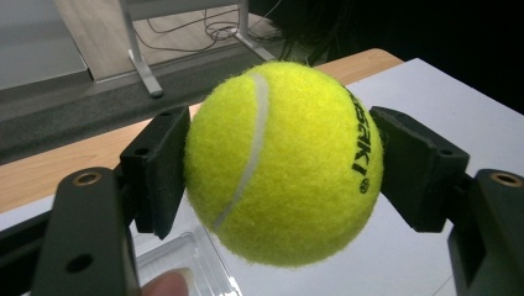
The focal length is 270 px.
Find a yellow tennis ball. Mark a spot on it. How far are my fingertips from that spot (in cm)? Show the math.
Where the fingertips would meet: at (273, 136), depth ≈ 10.8 cm
Yellow tennis ball: at (282, 163), depth ≈ 5.9 cm
Ahead = object depth - fingertip depth = 5.9 - 10.8 = -4.9 cm
Right of the fingertips ≈ 0.0 cm
Down from the fingertips ≈ 0.8 cm
Distance = √(ahead² + right² + down²) = √((-4.9)² + 0.0² + 0.8²) = 5.0 cm
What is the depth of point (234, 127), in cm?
6.3
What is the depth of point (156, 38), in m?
1.988
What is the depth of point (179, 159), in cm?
8.9
